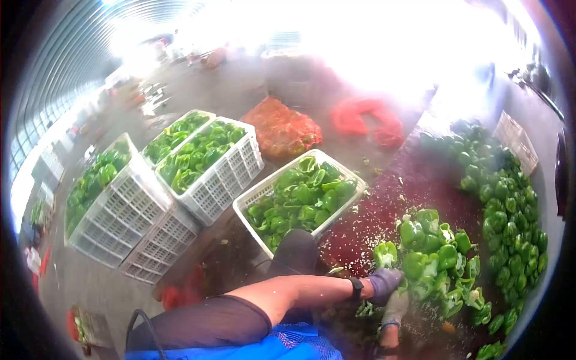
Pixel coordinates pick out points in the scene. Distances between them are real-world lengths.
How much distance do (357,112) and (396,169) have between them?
94.0 centimetres

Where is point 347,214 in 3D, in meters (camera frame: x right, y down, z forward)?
(0.199, 0.142, 0.609)

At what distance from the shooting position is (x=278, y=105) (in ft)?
4.655

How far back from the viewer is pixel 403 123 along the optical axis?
4.447ft

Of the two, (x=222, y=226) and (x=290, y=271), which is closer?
(x=290, y=271)

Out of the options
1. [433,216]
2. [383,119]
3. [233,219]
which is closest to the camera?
[433,216]

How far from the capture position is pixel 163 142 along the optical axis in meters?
0.917

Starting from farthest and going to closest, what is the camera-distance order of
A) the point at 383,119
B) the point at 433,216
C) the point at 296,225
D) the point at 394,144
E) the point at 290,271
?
1. the point at 383,119
2. the point at 394,144
3. the point at 296,225
4. the point at 433,216
5. the point at 290,271

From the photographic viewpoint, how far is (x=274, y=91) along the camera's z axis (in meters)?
1.767

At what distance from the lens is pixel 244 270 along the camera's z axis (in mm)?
848

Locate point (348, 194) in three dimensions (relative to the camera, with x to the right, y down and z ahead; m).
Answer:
(0.249, 0.088, 0.757)

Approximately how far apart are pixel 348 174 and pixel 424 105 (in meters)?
1.637

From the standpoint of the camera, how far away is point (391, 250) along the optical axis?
1.529 ft

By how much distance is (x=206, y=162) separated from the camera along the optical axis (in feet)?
2.512

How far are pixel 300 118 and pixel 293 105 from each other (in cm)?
58.5

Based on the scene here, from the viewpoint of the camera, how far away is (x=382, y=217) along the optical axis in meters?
0.588

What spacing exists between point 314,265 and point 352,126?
4.172 feet

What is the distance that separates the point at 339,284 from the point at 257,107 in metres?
1.425

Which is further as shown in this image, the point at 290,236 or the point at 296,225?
the point at 296,225

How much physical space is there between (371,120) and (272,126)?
851 mm

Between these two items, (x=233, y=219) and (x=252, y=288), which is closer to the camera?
(x=252, y=288)

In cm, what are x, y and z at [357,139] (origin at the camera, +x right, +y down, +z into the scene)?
(55.3, -27.6, 141.6)

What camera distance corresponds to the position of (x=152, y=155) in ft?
2.754
